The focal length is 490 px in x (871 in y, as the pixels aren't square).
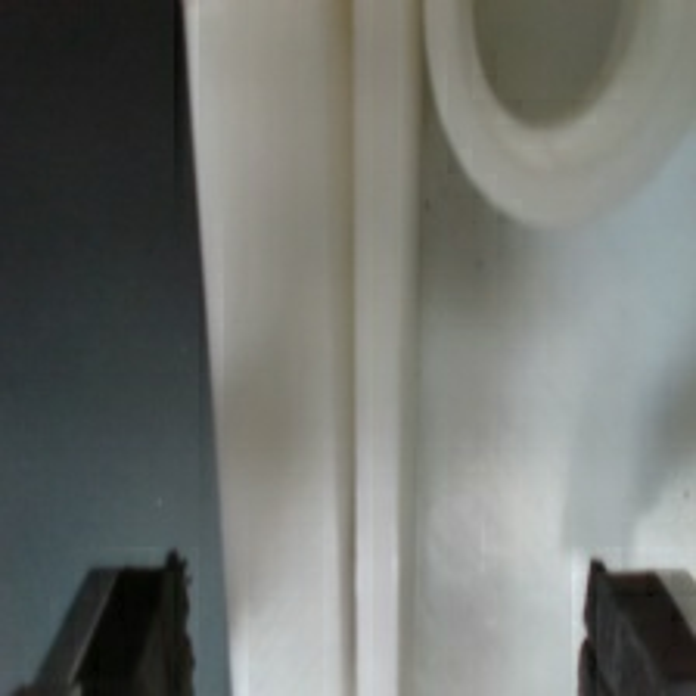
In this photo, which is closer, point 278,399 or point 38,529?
point 278,399

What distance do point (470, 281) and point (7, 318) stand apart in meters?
0.11

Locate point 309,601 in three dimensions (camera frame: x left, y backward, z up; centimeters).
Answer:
(0.7, -8.1, -2.4)

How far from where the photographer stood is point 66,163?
0.355 feet

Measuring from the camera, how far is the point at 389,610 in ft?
0.27

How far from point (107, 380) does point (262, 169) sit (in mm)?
69

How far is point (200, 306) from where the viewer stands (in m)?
0.11

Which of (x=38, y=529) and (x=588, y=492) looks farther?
(x=38, y=529)

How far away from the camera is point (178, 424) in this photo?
4.48 inches

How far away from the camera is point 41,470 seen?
5.00 inches

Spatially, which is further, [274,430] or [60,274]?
[60,274]

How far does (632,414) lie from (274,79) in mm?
69

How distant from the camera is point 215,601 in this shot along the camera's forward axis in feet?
0.40

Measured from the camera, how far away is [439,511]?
10.0 centimetres

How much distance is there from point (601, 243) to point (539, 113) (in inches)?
0.65

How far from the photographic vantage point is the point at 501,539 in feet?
0.32

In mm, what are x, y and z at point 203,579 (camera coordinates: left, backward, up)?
(37, -121, -33)

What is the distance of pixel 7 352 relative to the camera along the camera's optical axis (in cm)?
12.2

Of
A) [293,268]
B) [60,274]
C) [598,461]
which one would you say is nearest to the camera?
[293,268]

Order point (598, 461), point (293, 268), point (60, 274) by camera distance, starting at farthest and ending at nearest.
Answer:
1. point (60, 274)
2. point (598, 461)
3. point (293, 268)

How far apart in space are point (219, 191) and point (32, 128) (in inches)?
2.61

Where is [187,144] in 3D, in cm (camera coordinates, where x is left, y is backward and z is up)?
(3.4, -10.1, 2.3)
